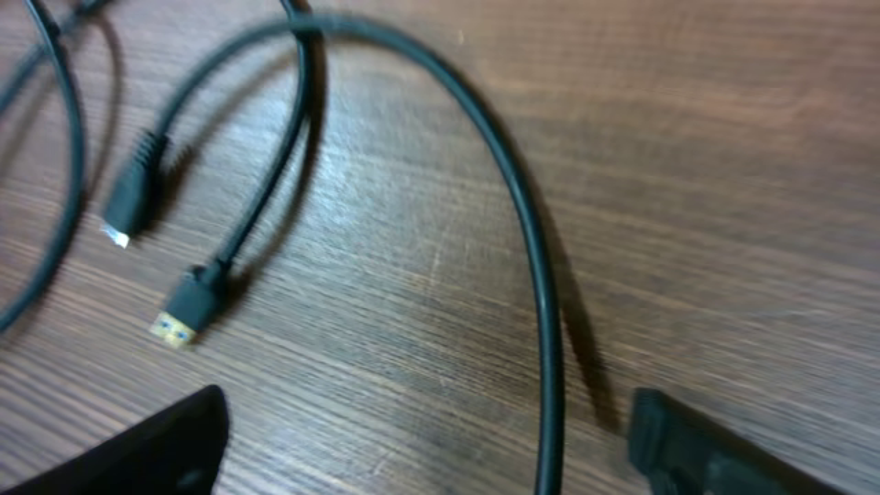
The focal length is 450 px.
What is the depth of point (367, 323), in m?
0.136
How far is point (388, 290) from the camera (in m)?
0.135
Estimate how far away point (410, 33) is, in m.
0.137
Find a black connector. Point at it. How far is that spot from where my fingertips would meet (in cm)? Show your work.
Where the fingertips would meet: pixel (434, 410), depth ≈ 9.5 cm
Black connector: pixel (132, 204), depth ≈ 15.9 cm
Forward = object depth − fingertip depth = 15.9 − 9.5 = 6.4 cm
Right of the fingertips ≈ -10.9 cm
Down from the fingertips ≈ -5.0 cm
Distance = √(forward² + right² + down²) = √(6.4² + (-10.9)² + (-5.0)²) = 13.6 cm
